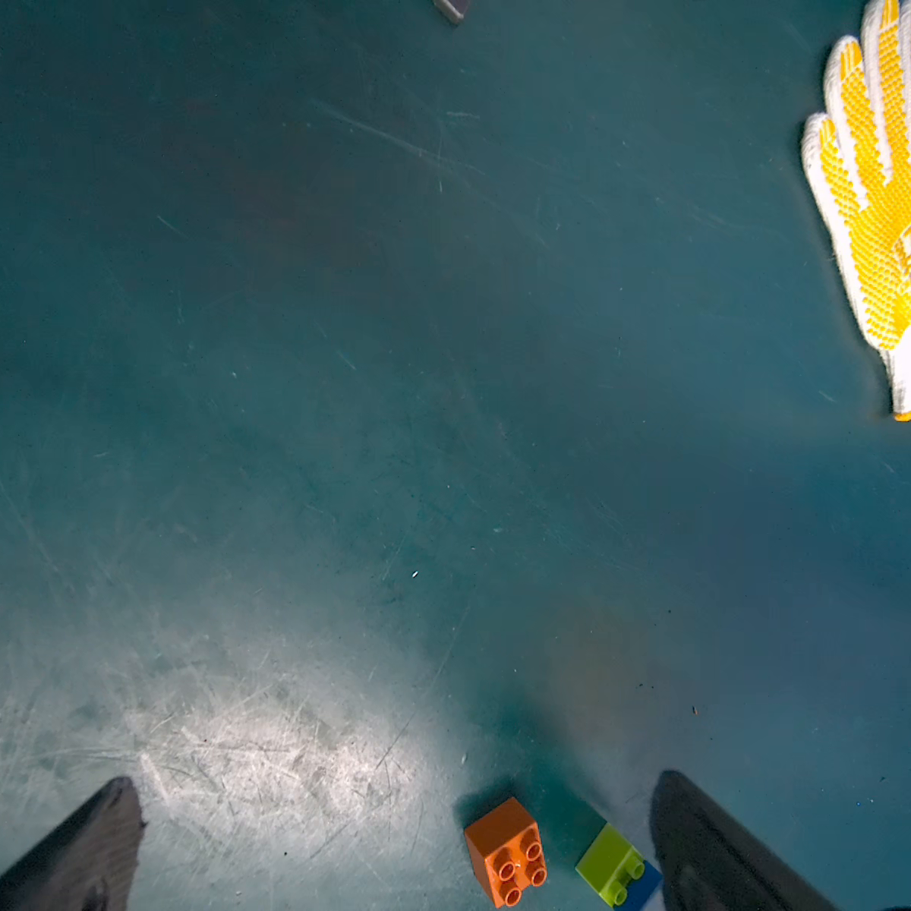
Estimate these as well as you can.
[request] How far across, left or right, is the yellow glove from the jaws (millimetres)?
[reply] Right 278 millimeters.
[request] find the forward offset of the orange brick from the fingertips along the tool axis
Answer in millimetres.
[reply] Around 79 millimeters.
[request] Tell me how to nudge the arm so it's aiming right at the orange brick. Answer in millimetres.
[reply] Right 53 millimeters / down 173 millimeters.
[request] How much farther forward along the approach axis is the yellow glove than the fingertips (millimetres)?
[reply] Around 269 millimeters.
